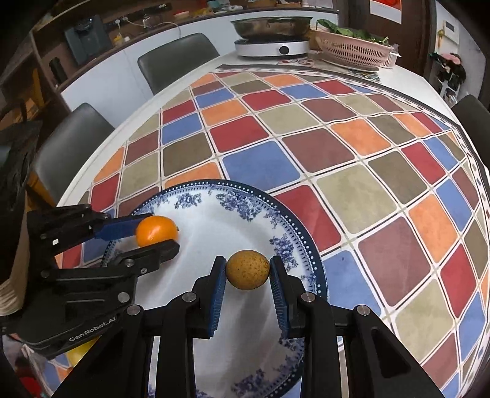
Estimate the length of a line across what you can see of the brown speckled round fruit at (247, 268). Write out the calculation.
True span ≈ 2.5 cm
Endpoints: (247, 249), (247, 290)
Span in pixels = 290 - 249 = 41 px
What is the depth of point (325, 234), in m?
0.151
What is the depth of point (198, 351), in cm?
11.3
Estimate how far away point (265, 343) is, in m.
0.110
